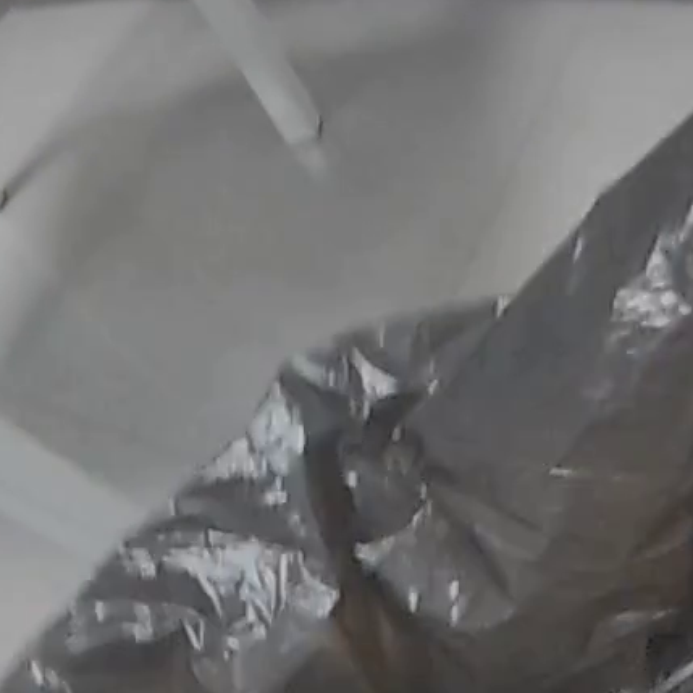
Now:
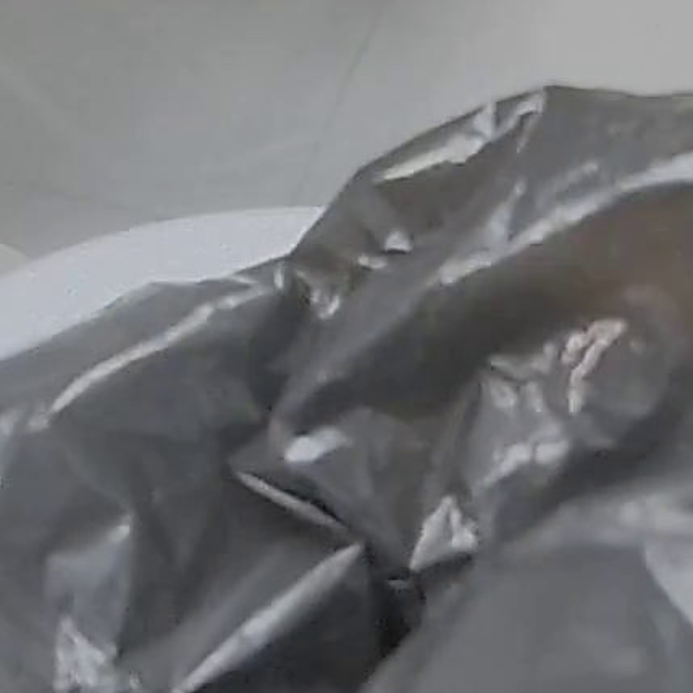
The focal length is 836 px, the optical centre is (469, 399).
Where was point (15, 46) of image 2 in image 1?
[115, 307]
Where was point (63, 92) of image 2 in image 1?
[161, 358]
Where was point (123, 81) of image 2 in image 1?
[216, 357]
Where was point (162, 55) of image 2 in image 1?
[251, 338]
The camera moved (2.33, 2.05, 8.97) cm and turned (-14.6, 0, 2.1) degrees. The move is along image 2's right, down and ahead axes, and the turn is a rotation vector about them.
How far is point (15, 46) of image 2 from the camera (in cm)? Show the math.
Match in image 1: (115, 307)
Lens distortion: too large to triangulate
Depth by eye ≈ 48.8 cm
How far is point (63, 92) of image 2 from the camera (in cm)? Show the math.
Match in image 1: (161, 358)
Lens distortion: too large to triangulate
Depth by eye ≈ 46.0 cm
